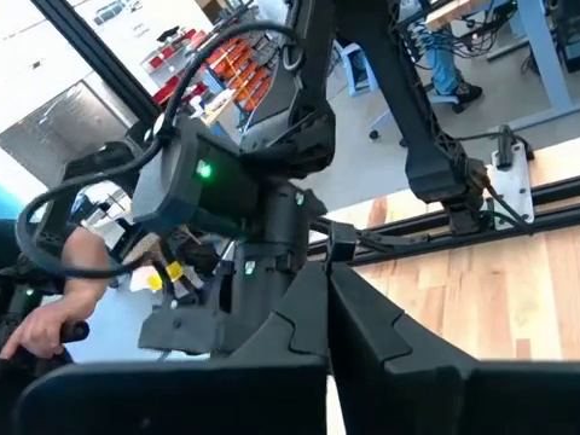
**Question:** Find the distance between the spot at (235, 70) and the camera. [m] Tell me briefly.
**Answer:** Approximately 4.47 m.

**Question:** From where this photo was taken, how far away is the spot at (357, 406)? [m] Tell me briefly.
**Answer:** Maybe 0.08 m.

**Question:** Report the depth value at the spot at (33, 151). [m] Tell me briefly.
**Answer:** 4.05 m from the camera.

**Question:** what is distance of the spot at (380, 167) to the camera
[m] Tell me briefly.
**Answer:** 2.47 m from the camera.

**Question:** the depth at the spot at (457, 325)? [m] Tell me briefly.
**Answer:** Around 0.50 m.

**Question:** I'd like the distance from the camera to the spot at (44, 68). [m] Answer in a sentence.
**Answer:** The depth is 4.02 m.

